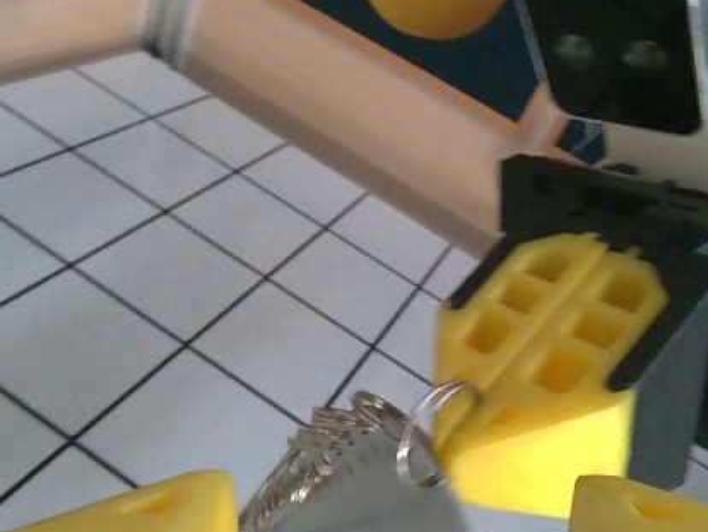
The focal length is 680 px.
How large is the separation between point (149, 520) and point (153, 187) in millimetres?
525

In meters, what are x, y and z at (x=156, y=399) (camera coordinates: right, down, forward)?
(-0.120, 0.081, 0.420)

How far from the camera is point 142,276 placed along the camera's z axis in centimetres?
49.4

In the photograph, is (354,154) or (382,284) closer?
(382,284)

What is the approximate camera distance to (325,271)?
57.1 cm

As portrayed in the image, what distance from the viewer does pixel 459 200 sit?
746 millimetres

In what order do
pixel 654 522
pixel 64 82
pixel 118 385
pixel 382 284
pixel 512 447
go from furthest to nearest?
pixel 64 82, pixel 382 284, pixel 118 385, pixel 512 447, pixel 654 522

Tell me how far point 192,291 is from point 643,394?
408 millimetres

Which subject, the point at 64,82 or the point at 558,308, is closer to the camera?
the point at 558,308

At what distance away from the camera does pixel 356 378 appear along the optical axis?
492 mm

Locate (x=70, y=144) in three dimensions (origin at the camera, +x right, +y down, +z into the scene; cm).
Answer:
(-23.6, -10.2, 57.7)

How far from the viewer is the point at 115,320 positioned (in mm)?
455

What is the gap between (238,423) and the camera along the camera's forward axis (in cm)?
42.7

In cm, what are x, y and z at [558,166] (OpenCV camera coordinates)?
(5.8, -2.8, 18.9)

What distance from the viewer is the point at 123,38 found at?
76.6cm

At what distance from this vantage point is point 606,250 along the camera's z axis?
156mm

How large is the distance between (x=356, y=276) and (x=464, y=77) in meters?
0.252

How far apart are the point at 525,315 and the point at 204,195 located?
47.6 centimetres

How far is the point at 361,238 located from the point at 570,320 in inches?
19.03

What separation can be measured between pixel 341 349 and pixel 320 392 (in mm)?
48

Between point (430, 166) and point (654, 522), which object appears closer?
point (654, 522)

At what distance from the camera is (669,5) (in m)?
0.128

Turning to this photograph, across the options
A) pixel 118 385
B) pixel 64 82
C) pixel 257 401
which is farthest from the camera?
pixel 64 82
